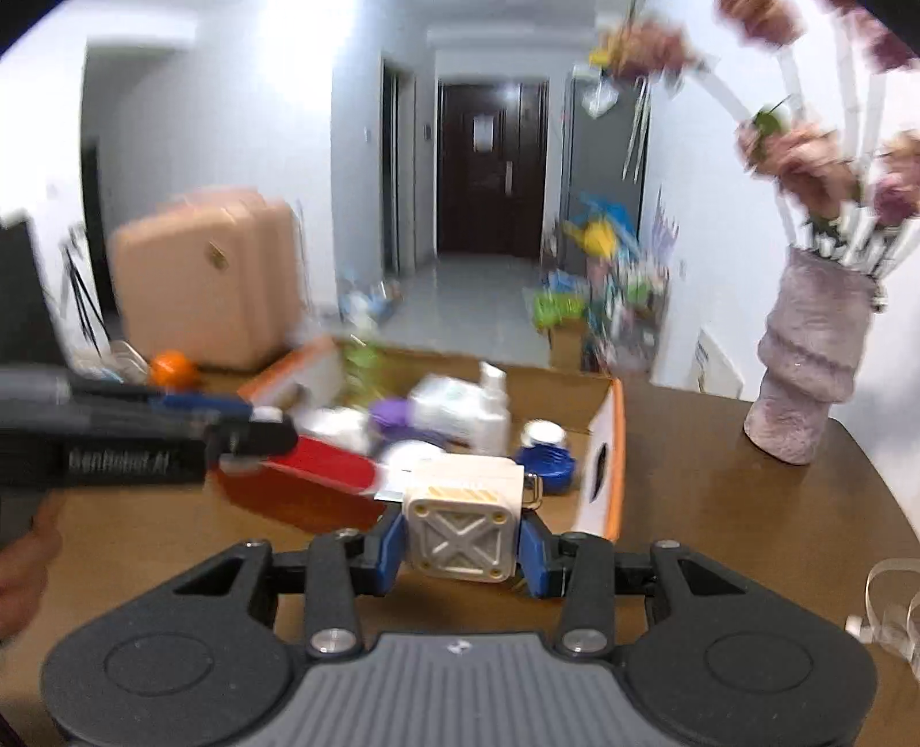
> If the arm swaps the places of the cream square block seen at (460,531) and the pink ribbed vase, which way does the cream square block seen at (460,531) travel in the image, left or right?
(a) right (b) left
a
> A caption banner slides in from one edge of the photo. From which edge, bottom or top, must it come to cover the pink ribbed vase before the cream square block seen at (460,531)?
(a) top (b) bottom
a
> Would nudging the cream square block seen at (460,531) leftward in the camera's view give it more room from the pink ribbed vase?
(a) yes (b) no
a
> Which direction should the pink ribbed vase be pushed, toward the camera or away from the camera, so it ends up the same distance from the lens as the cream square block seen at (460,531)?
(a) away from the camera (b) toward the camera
b
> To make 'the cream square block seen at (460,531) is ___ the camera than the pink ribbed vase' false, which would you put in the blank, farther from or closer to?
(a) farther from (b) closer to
a
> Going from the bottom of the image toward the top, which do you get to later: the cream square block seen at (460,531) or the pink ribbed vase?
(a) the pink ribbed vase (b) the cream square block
a
